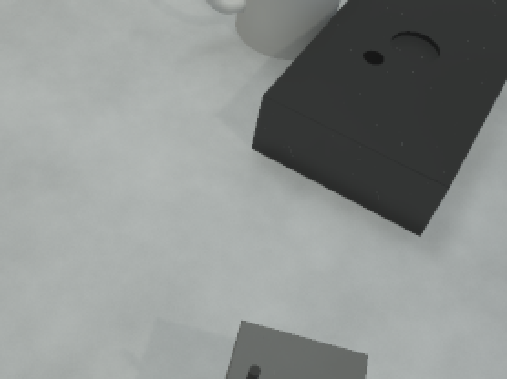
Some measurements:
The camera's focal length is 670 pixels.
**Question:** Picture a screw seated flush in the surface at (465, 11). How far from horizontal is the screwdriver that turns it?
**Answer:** 90°

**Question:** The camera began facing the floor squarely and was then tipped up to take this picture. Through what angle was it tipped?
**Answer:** 40°

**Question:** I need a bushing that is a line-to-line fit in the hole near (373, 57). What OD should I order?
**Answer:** 0.014 metres

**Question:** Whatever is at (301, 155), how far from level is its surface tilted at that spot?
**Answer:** 90°

